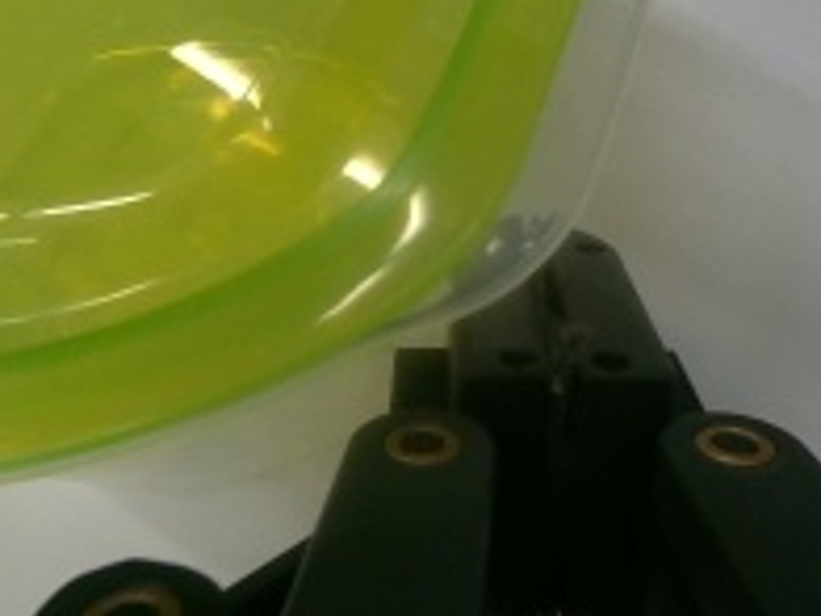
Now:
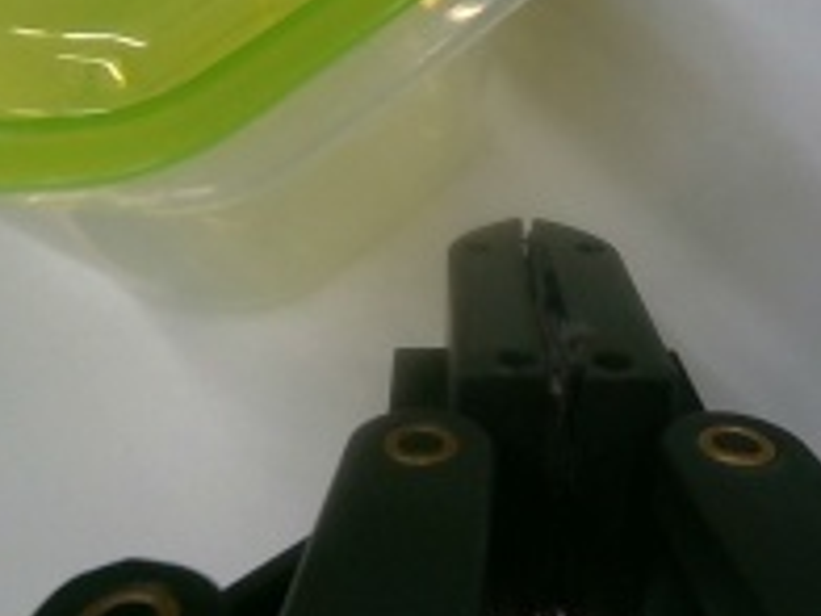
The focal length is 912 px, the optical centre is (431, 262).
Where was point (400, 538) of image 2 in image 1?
on the gripper
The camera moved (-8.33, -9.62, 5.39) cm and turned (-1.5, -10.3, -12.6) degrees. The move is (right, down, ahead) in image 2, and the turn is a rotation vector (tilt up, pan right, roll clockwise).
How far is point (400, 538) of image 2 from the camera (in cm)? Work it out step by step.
Same point in image 1: it moves with the camera, so can't triangulate
Depth ≈ 6.2 cm
